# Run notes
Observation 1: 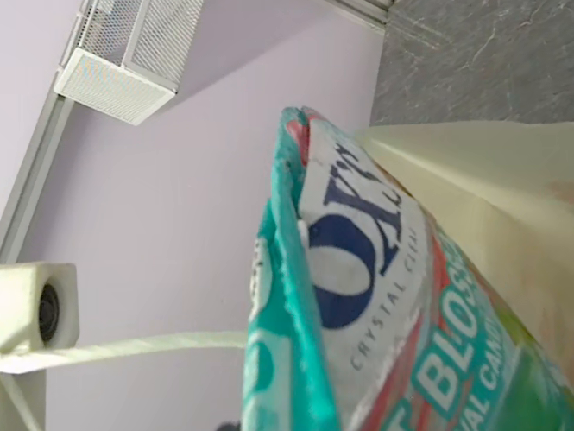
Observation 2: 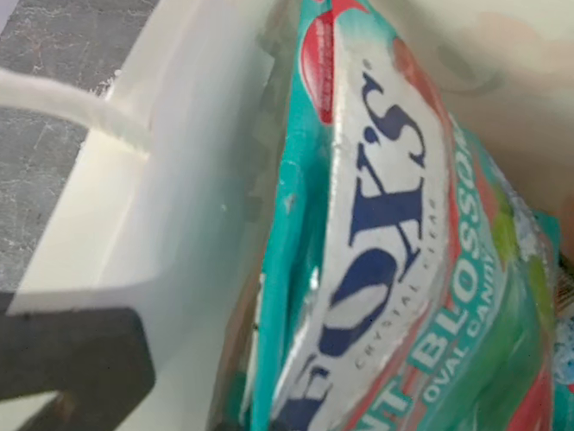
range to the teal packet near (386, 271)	113 millimeters.
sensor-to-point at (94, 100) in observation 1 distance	612 millimeters.
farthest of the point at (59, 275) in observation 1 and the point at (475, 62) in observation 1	The point at (475, 62) in observation 1.
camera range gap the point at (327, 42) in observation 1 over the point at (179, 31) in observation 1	267 millimeters.
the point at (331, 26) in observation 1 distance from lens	818 millimeters.
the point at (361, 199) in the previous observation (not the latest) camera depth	117 millimeters.
